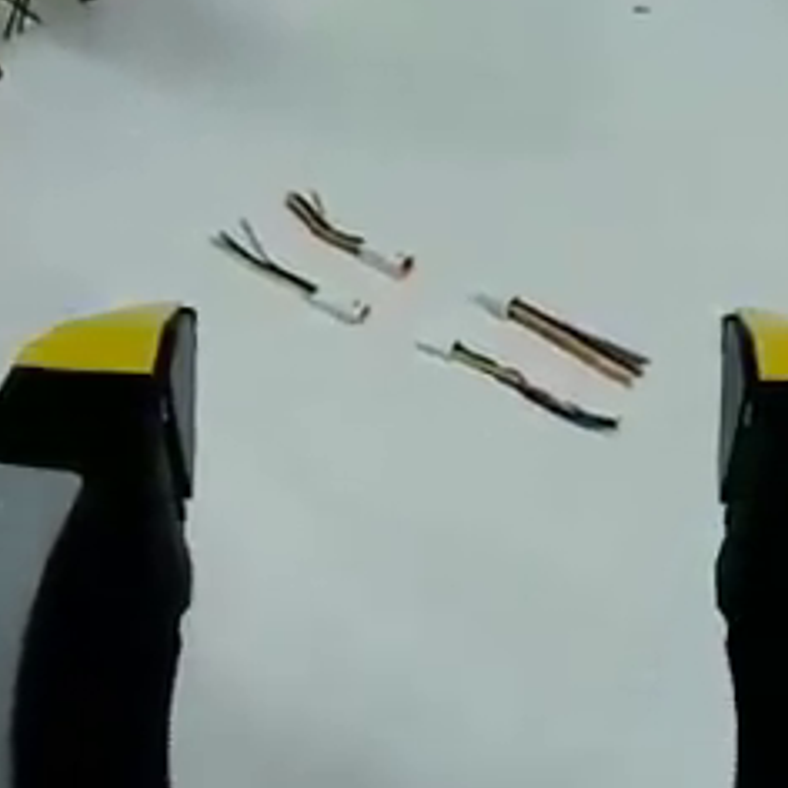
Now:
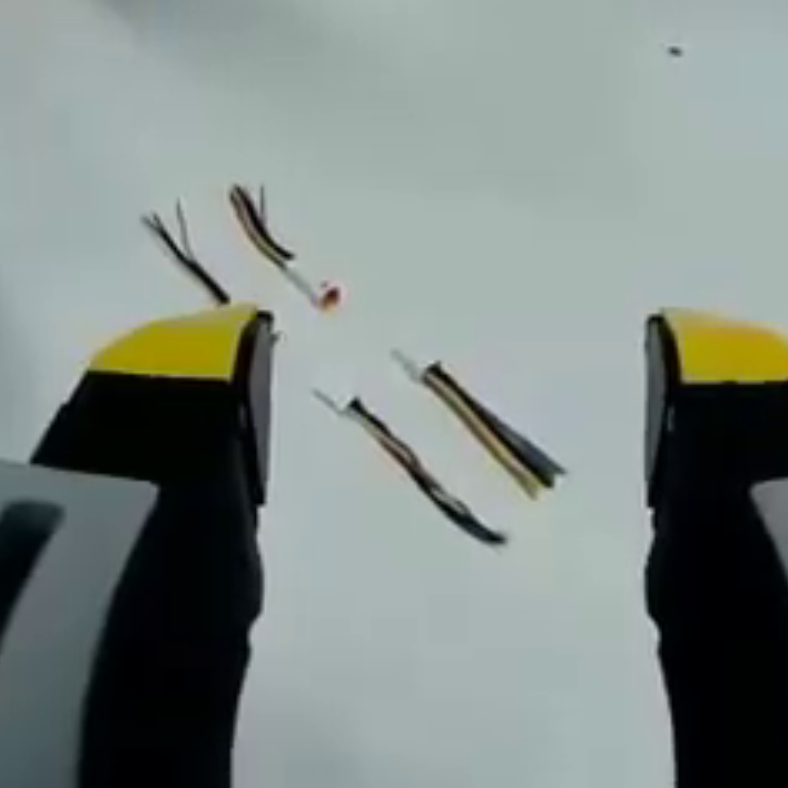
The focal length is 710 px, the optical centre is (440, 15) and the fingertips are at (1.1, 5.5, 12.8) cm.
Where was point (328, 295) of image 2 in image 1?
[405, 265]
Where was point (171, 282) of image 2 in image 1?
[251, 284]
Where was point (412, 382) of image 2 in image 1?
[499, 320]
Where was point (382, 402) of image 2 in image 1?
[481, 341]
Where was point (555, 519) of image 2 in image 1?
[651, 399]
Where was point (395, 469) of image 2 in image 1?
[502, 389]
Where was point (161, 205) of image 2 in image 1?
[227, 224]
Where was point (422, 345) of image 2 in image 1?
[498, 286]
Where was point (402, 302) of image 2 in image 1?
[472, 254]
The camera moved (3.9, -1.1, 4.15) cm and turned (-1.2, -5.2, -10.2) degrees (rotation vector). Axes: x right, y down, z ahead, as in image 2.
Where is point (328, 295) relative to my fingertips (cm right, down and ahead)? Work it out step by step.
In image 1: (405, 265)
Lens distortion: noticeable, but triangulation still works here
Without the rotation = (405, 265) rotated by (1.2, 5.2, 10.2) degrees = (427, 243)
Shift in x = 427 - 328 = 99 px
Pixels from centre = 427 - 440 = -13 px
Depth = (focal length × move right - pixels from centre × move ahead) / shift = (710 × 3.9 - (-13) × 4.15) / 99 = (2769 - (-53.95)) / 99 = 2822.95 / 99 = 28.5 cm
Right of the camera ≈ -4.8 cm
Down from the camera ≈ 12.0 cm
From the fingertips = (right, down, depth) - fingertips = (-4.8, 12.0, 28.5) - (1.1, 5.5, 12.8) = (-5.9, 6.5, 15.7) cm
Would closing now pinch that exact spot? no
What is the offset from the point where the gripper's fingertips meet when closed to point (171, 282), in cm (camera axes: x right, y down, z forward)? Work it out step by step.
In image 1: (251, 284)
Lens distortion: too large to triangulate
Depth ≈ 28.2 cm
Right of the camera ≈ -11.9 cm
Down from the camera ≈ 11.8 cm
From the fingertips = (right, down, depth) - fingertips = (-11.9, 11.8, 28.2) - (1.1, 5.5, 12.8) = (-13.0, 6.3, 15.4) cm
Would closing now pinch that exact spot? no
